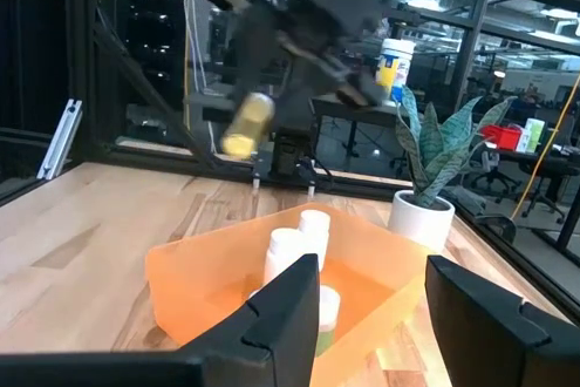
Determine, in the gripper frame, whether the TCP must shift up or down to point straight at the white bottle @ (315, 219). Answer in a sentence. It's down.
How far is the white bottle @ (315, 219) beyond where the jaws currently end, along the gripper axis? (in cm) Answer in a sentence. It's 26.5 centimeters.
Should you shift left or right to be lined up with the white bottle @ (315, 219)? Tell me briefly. From what I can see, left.
